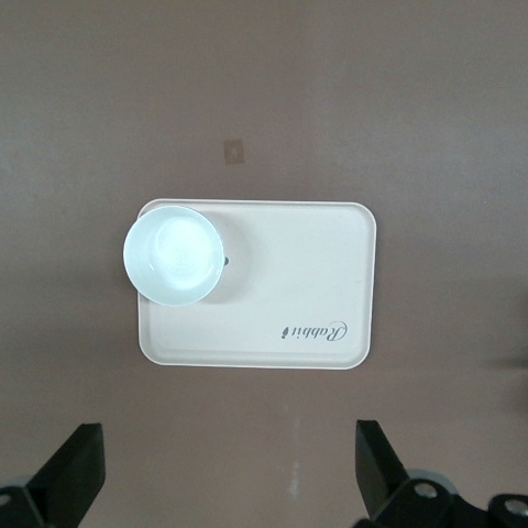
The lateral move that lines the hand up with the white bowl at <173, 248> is 0.098 metres to the left.
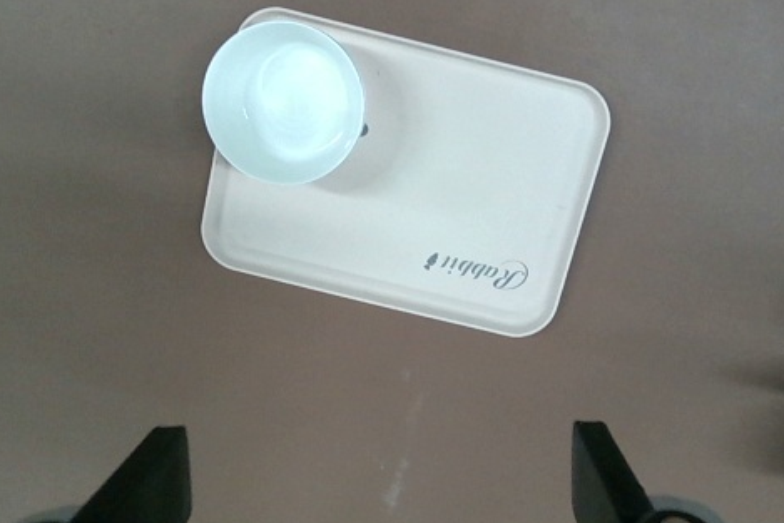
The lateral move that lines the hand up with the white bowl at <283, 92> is 0.102 metres to the left.
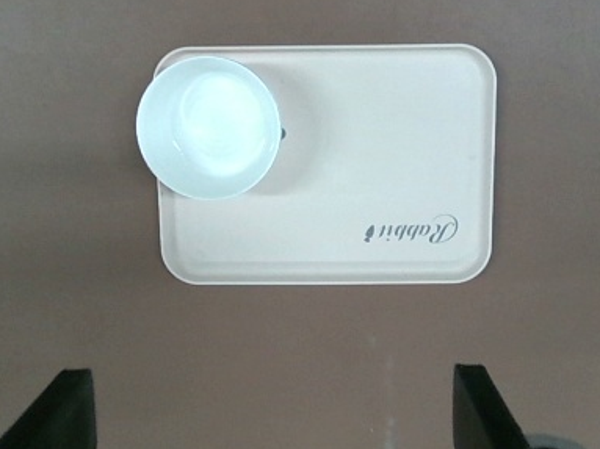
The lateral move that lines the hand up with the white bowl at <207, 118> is 0.085 metres to the left.
